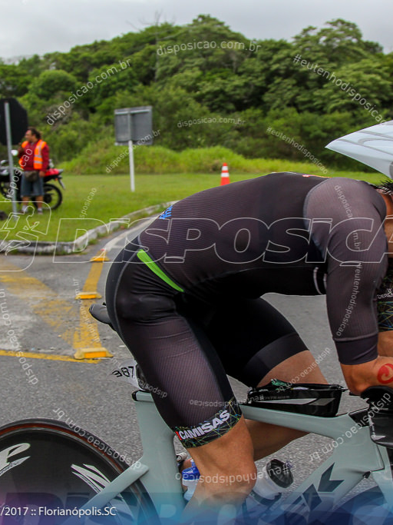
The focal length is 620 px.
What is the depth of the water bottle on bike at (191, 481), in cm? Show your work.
Opposite edges: (190, 460), (192, 497)
Physical span ≈ 13.0 cm
Apparent span = √((192 - 190)² + (497 - 460)²) = 37 px
Depth = focal length × physical span / apparent span = 620 × 13.0 / 37 = 217.8 cm
